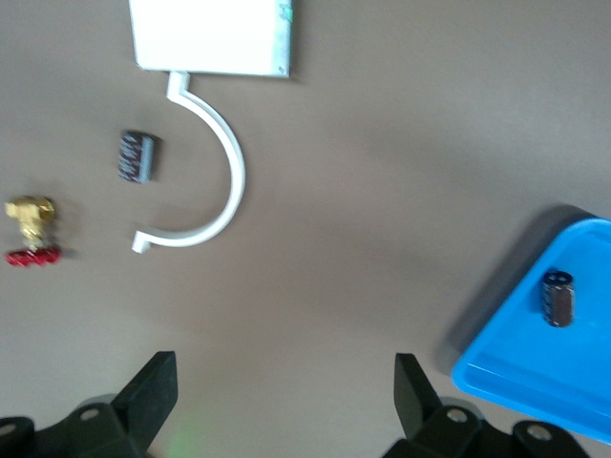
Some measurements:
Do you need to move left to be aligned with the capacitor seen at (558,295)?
No.

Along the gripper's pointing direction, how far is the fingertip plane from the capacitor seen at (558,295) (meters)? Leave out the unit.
0.244

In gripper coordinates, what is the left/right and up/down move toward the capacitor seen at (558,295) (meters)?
right 0.289 and down 0.029

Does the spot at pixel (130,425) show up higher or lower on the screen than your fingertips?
Lower.

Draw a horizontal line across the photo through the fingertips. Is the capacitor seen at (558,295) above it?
Yes.

